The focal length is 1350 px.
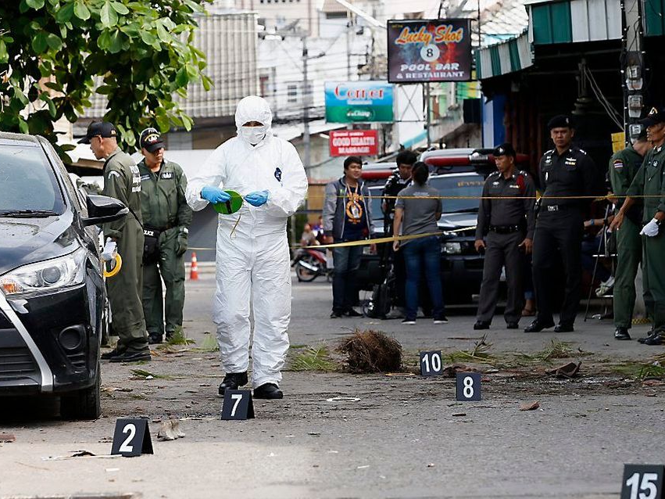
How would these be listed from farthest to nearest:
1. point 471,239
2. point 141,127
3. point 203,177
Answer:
point 471,239, point 141,127, point 203,177

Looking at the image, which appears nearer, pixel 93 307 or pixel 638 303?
pixel 93 307

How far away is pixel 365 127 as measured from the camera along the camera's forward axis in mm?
70607

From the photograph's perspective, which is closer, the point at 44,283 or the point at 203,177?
the point at 44,283

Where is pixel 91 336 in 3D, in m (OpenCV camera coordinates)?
(-1.33, 0.48, 7.47)

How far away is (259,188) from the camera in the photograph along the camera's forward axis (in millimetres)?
8813

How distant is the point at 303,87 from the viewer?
6212cm

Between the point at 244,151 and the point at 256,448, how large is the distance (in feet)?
9.54

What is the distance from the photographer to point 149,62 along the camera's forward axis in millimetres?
12174

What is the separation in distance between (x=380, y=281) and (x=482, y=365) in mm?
7040

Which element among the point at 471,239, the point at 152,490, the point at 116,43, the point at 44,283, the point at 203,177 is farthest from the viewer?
the point at 471,239

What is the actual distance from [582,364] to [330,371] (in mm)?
1963

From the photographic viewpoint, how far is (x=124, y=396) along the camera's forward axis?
8951 mm

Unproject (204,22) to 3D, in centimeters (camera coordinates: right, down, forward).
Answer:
(-658, -1166, 6942)

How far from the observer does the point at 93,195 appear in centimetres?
860

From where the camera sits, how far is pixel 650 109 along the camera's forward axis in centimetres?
1378

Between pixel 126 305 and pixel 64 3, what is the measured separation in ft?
8.60

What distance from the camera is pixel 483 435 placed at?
685 centimetres

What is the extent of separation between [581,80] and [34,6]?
1066 centimetres

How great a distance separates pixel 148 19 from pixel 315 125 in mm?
55469

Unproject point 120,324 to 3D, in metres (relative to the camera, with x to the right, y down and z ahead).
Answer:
(-1.80, 0.64, 11.48)

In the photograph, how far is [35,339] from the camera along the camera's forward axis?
721cm

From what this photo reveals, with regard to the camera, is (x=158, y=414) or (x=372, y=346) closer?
(x=158, y=414)
